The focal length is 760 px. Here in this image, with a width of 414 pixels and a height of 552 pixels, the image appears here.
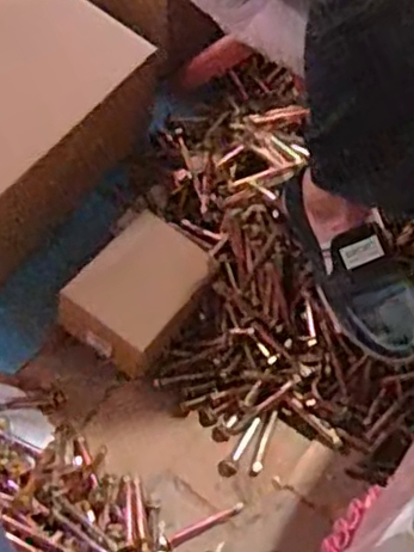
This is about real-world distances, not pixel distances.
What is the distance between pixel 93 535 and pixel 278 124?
0.590 m

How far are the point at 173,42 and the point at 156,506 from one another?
0.675m

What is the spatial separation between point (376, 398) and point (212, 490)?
0.239m

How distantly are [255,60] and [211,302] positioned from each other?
0.400 m

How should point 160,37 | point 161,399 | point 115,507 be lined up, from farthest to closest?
point 160,37, point 161,399, point 115,507

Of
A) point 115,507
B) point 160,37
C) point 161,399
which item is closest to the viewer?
point 115,507

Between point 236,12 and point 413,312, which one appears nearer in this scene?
point 413,312

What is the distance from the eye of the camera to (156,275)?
0.968 m

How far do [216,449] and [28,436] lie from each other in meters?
0.242

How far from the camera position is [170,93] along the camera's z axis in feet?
3.957

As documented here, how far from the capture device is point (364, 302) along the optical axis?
913 millimetres

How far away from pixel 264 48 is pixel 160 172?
298mm

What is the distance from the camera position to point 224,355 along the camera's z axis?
995 mm

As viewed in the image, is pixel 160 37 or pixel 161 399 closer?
pixel 161 399

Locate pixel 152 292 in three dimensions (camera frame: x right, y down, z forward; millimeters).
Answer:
(-71, 21, 964)

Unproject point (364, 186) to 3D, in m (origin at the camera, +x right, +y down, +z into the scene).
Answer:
(0.170, -0.096, 0.840)

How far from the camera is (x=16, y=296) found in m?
1.028

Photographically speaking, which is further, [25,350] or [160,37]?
[160,37]

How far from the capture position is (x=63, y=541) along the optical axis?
83.8 centimetres

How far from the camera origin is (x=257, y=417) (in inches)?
38.68

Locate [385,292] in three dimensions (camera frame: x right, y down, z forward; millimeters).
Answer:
(210, 20, 907)

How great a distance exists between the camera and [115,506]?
89.6 centimetres

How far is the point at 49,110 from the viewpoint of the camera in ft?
3.130
